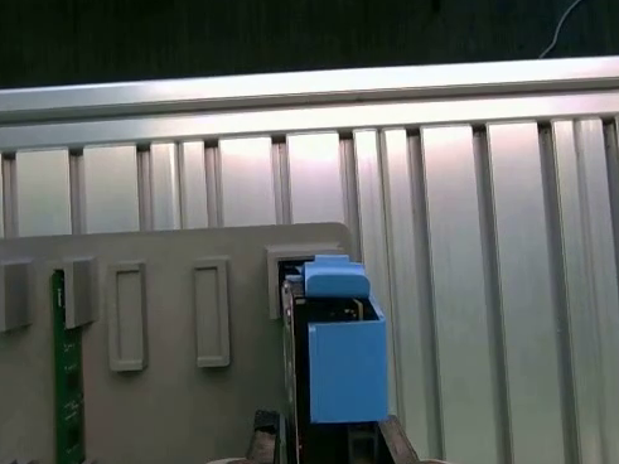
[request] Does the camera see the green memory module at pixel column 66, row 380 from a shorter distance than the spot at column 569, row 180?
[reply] Yes.
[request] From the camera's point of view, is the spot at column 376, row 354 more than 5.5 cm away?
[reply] Yes.
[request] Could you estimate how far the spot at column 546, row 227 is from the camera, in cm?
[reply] 29.9
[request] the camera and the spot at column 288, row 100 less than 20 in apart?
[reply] Yes.
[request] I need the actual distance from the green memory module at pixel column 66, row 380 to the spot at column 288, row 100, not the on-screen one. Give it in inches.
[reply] 7.7
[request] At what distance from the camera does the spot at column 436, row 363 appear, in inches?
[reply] 11.5
